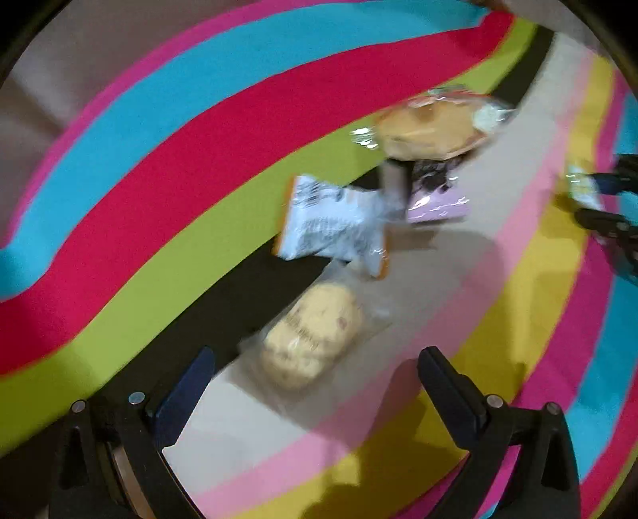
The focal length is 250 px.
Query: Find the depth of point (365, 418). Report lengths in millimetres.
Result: 100
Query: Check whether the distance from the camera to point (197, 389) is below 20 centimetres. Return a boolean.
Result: true
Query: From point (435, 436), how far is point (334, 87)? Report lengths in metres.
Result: 0.236
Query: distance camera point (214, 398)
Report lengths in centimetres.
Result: 11.7
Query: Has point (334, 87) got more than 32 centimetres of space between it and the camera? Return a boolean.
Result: false
